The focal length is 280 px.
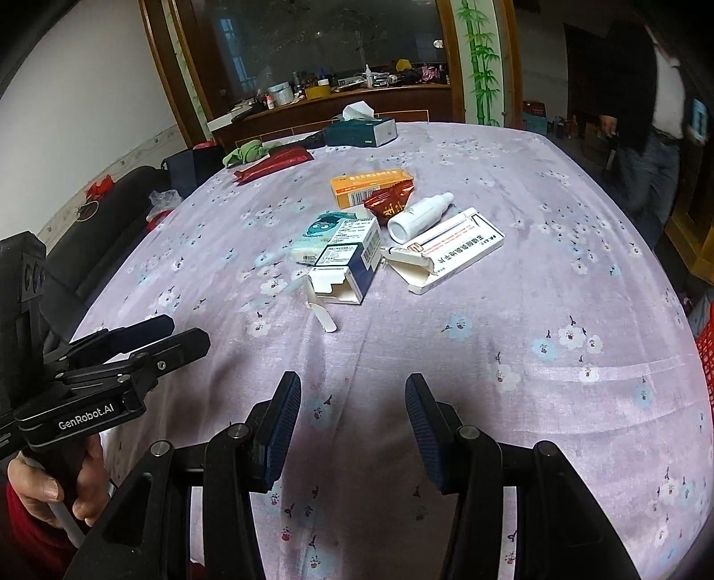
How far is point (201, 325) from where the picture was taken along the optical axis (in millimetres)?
245

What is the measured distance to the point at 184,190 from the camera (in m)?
1.120

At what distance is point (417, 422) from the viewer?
3.78 inches

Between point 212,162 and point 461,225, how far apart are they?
1404 mm

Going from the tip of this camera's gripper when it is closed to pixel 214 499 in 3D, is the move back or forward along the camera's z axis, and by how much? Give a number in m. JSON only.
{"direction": "back", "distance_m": 0.081}

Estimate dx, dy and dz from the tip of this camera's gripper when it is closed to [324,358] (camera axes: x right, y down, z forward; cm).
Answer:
(-2.1, 0.0, 6.7)

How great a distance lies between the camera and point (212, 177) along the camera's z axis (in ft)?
2.012

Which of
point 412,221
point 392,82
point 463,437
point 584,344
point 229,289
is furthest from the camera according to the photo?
point 392,82

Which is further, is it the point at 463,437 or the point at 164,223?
the point at 164,223

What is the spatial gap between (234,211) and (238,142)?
3.536 feet

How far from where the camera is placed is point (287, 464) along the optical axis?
0.483ft

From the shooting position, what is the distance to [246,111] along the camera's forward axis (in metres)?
1.011

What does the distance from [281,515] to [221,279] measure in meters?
0.252

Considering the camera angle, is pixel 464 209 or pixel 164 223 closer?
pixel 464 209

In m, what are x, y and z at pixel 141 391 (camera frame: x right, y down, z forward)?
(-0.099, 0.039, 0.096)

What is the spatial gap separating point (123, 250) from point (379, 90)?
1.311 meters

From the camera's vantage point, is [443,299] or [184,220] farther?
[184,220]

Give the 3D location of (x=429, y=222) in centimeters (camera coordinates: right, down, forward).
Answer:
(7.9, -8.7, 26.0)

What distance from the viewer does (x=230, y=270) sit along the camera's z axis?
297 millimetres

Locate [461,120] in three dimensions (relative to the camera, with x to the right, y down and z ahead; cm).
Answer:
(45.0, -77.2, 86.8)

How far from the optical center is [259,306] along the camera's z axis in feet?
0.794

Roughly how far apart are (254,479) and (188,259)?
1.209ft

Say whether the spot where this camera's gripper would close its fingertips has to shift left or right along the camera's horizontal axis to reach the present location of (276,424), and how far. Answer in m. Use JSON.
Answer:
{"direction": "left", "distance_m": 0.026}

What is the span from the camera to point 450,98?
31.42 inches

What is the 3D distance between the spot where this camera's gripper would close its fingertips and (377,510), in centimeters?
7.6

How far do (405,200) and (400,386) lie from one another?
0.179 m

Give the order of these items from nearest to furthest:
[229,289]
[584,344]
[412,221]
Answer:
[584,344]
[412,221]
[229,289]
